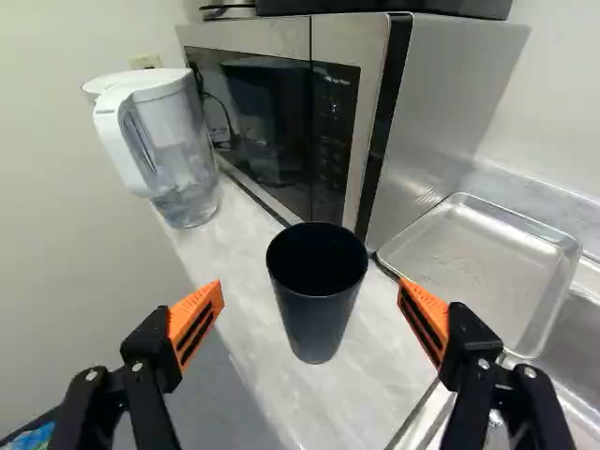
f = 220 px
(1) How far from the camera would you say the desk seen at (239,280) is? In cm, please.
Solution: About 38 centimetres from the camera.
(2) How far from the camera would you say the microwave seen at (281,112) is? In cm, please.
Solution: About 30 centimetres from the camera.
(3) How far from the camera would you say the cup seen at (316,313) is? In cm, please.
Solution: About 18 centimetres from the camera.
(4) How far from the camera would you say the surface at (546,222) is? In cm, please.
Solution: About 44 centimetres from the camera.
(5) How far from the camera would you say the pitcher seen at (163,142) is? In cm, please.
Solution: About 34 centimetres from the camera.
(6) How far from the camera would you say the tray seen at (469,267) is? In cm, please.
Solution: About 39 centimetres from the camera.
